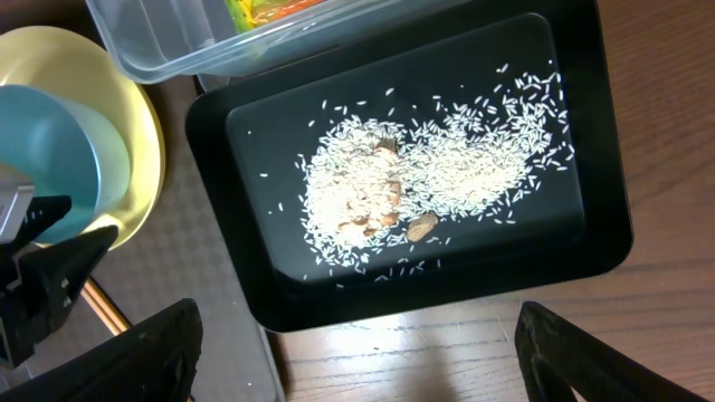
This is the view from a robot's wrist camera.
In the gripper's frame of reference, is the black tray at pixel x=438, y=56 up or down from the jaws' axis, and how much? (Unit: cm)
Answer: 5.7 up
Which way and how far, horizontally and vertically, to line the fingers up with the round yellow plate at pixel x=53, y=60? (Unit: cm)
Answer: 24.5 left, 5.3 up
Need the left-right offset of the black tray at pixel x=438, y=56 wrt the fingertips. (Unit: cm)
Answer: 5.8 right
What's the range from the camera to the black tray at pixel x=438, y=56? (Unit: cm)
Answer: 25.4
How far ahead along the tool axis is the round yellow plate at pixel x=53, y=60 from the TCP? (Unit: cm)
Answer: 23.7
